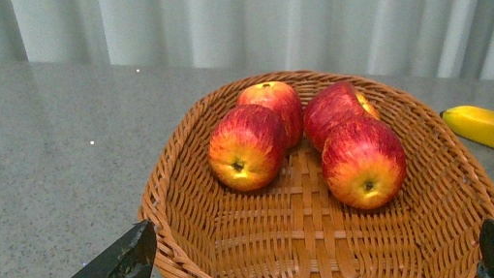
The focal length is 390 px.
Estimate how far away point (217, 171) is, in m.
0.317
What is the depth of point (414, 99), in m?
0.384
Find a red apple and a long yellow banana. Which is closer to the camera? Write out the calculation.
Red apple: pixel (278, 96), depth ≈ 36.2 cm
Long yellow banana: pixel (476, 124), depth ≈ 44.6 cm
Comparison: 36.2 < 44.6
Closer to the camera: red apple
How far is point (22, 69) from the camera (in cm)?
63.4
